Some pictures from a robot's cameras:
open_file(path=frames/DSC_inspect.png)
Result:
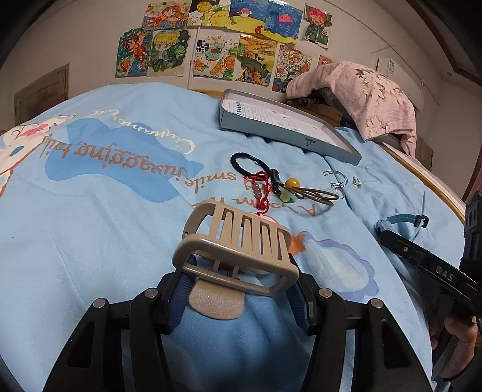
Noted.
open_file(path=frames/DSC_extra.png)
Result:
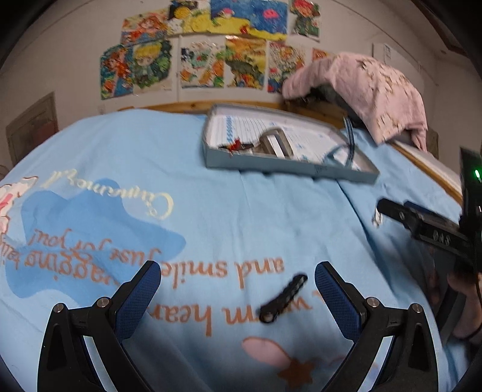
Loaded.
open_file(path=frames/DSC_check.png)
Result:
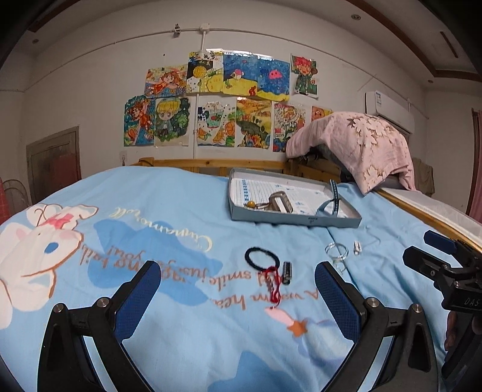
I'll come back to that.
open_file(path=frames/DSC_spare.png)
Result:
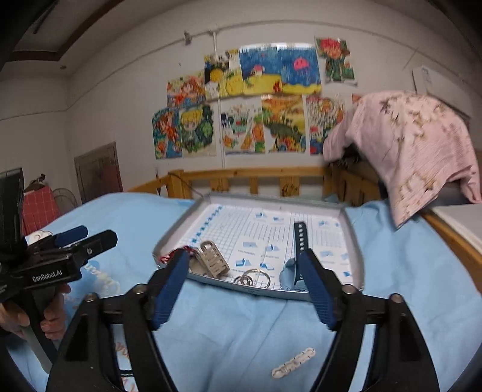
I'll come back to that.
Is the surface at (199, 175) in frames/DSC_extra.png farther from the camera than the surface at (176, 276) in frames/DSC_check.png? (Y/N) Y.
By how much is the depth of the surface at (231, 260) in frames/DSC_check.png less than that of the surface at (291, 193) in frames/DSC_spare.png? 835 mm.
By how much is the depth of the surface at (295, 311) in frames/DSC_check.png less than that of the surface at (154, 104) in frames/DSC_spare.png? 963 mm.
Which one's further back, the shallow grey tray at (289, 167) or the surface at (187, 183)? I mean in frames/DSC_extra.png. The shallow grey tray at (289, 167).
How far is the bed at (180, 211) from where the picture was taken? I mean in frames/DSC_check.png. 367 mm.
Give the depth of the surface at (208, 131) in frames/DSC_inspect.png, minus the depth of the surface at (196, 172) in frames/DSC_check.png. -923 mm.
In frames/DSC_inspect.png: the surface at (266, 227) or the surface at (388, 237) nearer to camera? The surface at (266, 227).
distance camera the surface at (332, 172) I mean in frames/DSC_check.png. 906 mm.
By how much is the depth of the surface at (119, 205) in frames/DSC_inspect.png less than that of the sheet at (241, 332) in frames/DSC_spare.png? 73 mm.
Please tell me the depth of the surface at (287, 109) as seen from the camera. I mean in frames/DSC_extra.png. 1061 mm.
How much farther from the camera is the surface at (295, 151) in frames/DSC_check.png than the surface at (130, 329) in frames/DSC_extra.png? 1064 mm.
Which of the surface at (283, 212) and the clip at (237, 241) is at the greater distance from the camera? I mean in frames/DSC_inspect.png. The surface at (283, 212).
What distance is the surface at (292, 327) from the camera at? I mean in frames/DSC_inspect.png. 86 mm.
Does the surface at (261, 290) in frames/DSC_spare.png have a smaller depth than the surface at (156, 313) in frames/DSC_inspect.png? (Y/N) N.
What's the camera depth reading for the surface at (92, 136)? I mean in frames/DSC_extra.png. 229 mm.
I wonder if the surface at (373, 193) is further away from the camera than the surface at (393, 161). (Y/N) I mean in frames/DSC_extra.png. N.
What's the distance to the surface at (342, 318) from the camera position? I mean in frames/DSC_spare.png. 54 mm.
